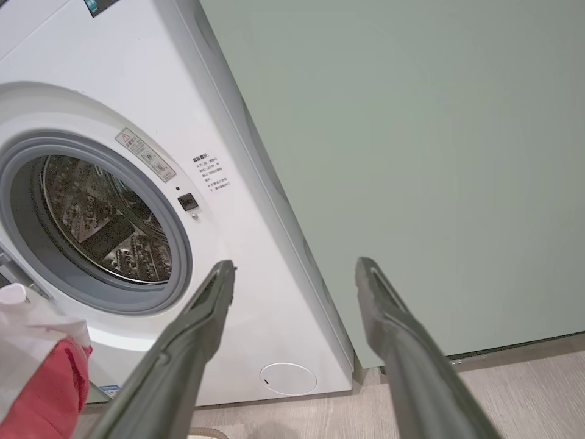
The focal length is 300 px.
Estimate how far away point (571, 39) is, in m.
0.272
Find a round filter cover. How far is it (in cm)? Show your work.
Position in the image: (287, 378)
Edges: (261, 379), (316, 379)
Span in the image = 316 − 261 = 55 px
True span ≈ 11.0 cm
Depth = focal length × true span ÷ span in the image = 300 × 11.0 ÷ 55 = 60.0 cm
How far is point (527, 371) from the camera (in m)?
0.508
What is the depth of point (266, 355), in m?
0.542
